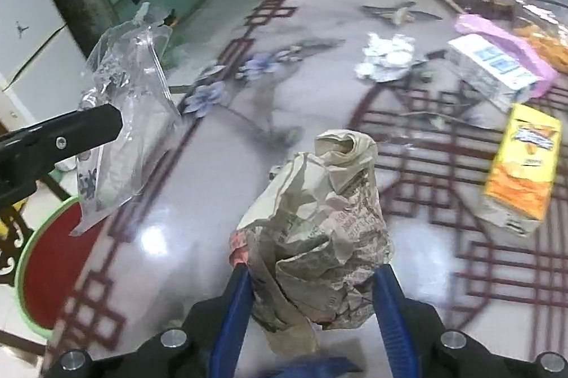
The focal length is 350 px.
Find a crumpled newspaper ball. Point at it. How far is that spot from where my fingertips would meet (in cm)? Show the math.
Where the fingertips would meet: pixel (315, 284), depth ≈ 12.9 cm
Crumpled newspaper ball: pixel (323, 238), depth ≈ 11.8 cm
Ahead = object depth − fingertip depth = 11.8 − 12.9 = -1.1 cm
Right of the fingertips ≈ 0.3 cm
Down from the fingertips ≈ -2.0 cm
Distance = √(ahead² + right² + down²) = √((-1.1)² + 0.3² + (-2.0)²) = 2.3 cm
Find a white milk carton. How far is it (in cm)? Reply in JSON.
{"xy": [492, 69], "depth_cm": 34.2}
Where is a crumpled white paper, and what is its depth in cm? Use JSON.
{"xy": [388, 55], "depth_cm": 37.0}
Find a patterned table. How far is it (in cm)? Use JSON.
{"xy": [537, 316], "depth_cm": 22.7}
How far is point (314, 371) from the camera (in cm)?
23.5
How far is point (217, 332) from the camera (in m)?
0.083
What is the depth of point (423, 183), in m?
0.316
